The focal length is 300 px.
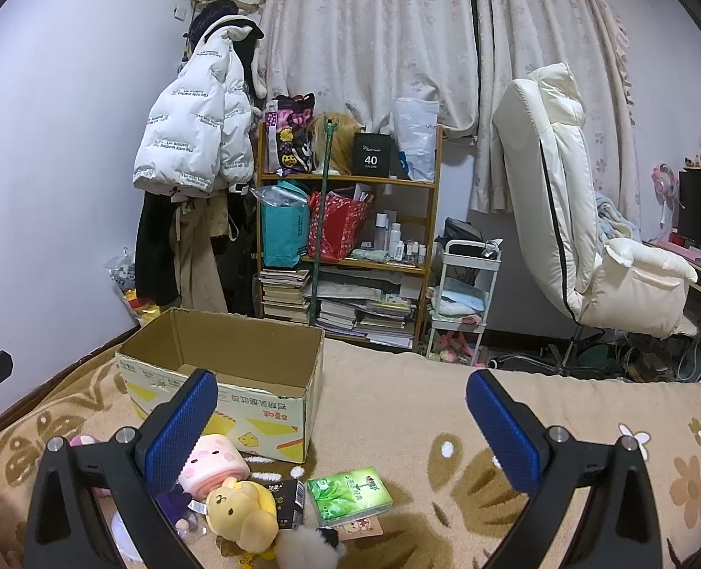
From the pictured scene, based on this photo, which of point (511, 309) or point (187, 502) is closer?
point (187, 502)

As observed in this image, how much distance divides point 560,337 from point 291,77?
1.881m

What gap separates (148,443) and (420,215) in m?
1.308

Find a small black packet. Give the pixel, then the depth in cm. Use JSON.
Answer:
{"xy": [289, 502], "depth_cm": 22.0}

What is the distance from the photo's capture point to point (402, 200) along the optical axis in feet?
4.184

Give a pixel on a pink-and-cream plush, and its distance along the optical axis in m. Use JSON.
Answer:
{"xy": [212, 464], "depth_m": 0.231}

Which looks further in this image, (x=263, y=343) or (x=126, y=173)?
(x=126, y=173)

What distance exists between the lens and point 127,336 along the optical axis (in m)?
1.099

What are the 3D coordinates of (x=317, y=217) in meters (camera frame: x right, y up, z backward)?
(-0.123, 0.250, -1.084)

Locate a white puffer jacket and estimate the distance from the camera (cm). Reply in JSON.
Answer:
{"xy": [195, 141], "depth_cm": 75.3}

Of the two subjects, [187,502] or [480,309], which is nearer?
[187,502]

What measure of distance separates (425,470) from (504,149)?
3.785 ft

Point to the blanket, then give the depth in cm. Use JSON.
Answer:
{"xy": [416, 423], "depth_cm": 37.6}

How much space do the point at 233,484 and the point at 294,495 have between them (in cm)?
6.2

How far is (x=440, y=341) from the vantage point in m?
1.210

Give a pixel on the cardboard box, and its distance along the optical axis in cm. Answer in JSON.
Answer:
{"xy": [229, 376], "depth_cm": 42.5}

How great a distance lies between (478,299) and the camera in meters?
1.015

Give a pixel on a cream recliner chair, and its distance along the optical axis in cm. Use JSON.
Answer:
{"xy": [583, 218], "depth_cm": 55.5}

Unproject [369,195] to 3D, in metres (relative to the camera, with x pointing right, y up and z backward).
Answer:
(0.072, 0.337, -1.087)

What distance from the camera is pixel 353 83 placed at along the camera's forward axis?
1.084 m

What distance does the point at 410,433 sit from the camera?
1.174ft

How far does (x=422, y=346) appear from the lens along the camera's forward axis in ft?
3.921

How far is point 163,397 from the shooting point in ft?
0.906
